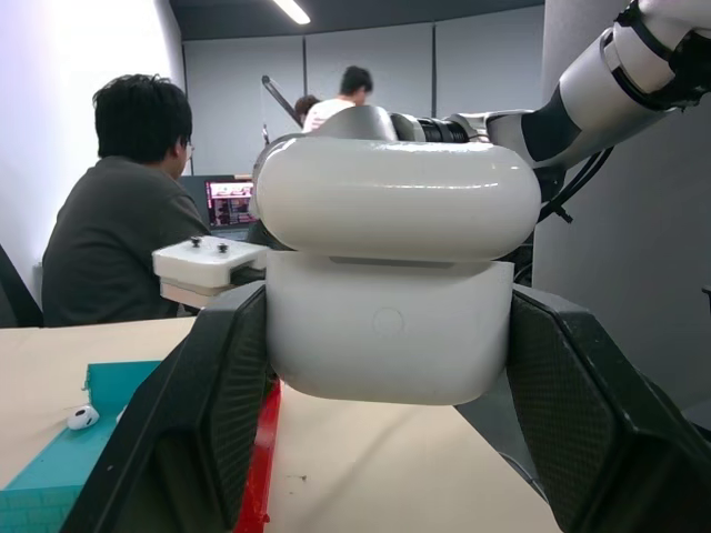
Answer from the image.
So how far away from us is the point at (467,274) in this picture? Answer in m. Roughly 0.083 m.
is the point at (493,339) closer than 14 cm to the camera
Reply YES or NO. YES.
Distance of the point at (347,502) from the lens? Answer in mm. Roughly 255 mm.
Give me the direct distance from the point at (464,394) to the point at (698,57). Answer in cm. Roughly 27.9 cm.
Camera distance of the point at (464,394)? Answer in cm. Roughly 8.4 cm.
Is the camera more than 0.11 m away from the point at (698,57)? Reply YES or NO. YES.
